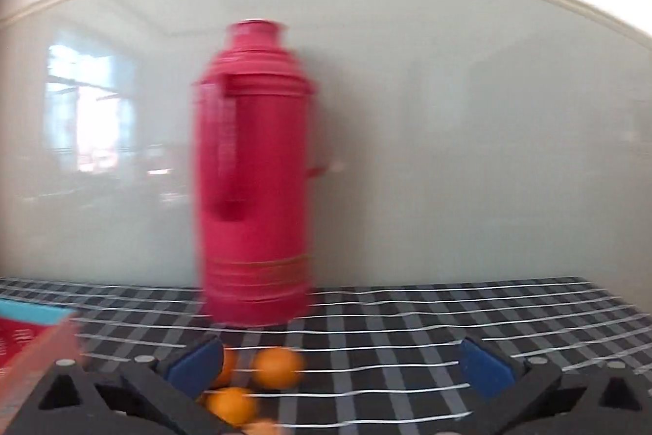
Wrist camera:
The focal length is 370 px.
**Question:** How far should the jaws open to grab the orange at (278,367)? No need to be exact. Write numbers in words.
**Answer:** four centimetres

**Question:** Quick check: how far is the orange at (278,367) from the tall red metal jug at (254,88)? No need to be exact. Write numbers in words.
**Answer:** twenty-seven centimetres

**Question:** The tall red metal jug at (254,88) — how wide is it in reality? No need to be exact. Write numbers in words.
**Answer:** thirteen centimetres

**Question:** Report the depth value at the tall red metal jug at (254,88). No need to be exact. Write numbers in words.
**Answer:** thirty-four centimetres

